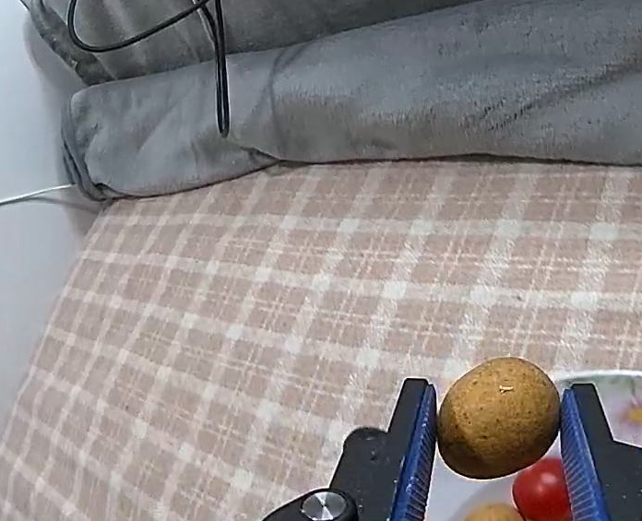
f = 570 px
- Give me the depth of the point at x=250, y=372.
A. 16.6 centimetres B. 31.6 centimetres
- B
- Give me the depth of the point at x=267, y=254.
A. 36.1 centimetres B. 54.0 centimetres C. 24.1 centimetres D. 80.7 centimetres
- A
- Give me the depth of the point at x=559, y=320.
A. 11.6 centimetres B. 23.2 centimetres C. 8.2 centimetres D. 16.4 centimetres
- B
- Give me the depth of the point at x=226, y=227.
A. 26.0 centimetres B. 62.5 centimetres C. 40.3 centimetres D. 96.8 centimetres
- C
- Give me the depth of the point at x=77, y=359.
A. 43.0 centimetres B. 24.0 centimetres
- A
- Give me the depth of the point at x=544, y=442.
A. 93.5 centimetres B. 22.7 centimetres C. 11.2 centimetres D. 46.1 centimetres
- C
